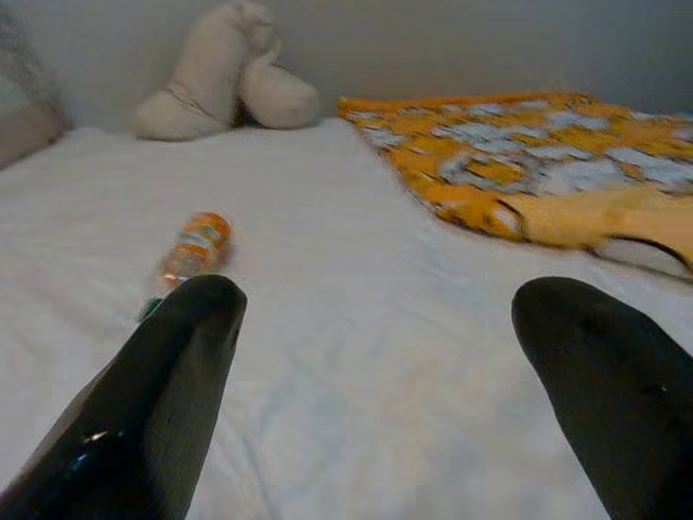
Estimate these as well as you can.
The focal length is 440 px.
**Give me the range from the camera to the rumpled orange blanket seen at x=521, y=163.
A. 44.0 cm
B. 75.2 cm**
B

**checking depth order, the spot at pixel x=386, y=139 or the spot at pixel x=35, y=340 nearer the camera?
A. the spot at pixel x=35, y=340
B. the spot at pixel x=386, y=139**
A

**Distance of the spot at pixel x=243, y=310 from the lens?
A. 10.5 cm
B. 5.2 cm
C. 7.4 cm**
A

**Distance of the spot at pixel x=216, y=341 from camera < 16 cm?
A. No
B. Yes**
B

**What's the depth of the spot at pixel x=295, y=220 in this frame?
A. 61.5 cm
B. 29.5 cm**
A

